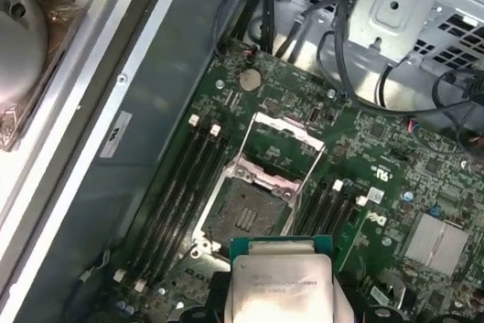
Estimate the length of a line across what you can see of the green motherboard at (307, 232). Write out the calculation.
Physical size ≈ 30.8 cm
Edges: (161, 164), (477, 311)
Size in pixels = √((477 − 161)² + (311 − 164)²) = 349 px
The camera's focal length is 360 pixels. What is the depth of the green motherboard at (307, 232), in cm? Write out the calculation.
Distance = focal length × physical size ÷ size in pixels = 360 × 30.8 ÷ 349 = 31.8 cm
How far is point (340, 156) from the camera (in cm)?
32.6
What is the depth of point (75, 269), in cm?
25.8
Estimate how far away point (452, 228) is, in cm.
31.2
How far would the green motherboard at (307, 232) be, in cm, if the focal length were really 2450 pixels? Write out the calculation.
Distance = focal length × physical size ÷ size in pixels = 2450 × 30.8 ÷ 349 = 216.2 cm
